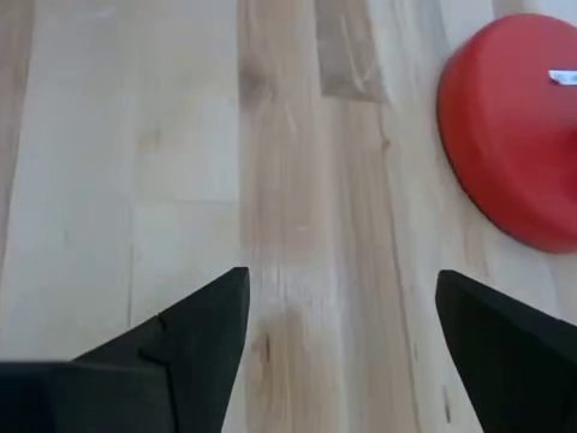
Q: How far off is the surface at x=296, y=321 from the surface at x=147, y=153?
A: ~9.7 centimetres
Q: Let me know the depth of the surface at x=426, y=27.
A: I'd say 23.7 centimetres.
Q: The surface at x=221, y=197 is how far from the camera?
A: I'd say 17.5 centimetres.
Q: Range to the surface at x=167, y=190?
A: Close to 17.0 centimetres.
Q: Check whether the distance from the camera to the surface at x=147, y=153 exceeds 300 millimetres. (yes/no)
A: no
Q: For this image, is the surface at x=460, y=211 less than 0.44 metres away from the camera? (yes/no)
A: yes
